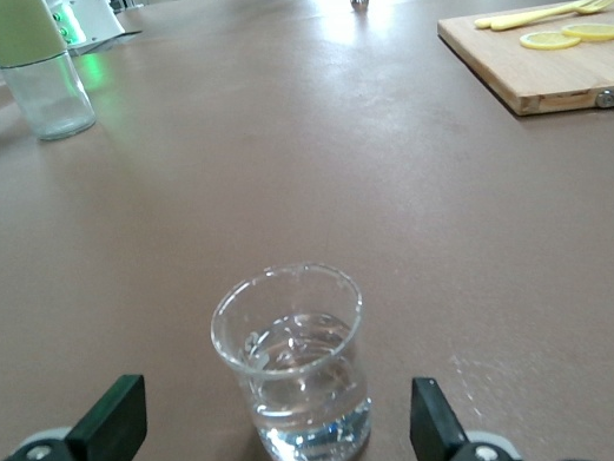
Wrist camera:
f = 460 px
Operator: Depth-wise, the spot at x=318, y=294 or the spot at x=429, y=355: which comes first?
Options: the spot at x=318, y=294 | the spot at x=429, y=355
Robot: the spot at x=429, y=355
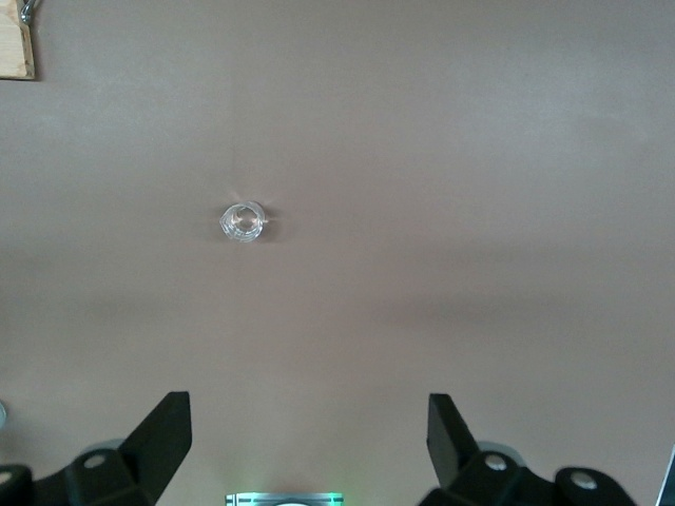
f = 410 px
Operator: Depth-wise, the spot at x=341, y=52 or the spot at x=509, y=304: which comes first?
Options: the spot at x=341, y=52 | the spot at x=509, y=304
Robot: the spot at x=341, y=52
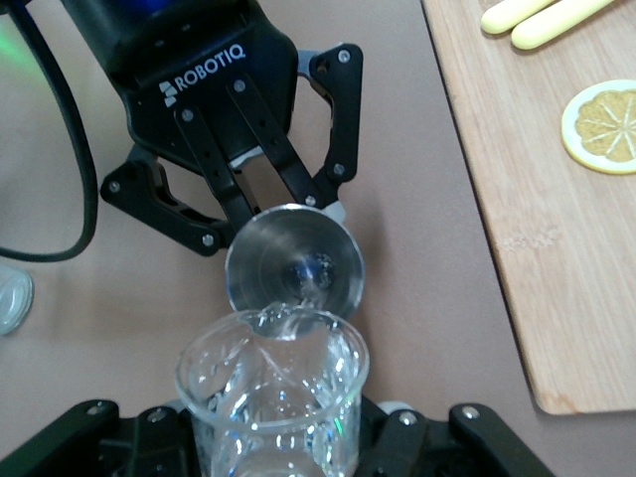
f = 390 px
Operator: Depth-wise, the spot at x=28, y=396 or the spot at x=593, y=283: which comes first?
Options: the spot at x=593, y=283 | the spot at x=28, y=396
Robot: the spot at x=593, y=283
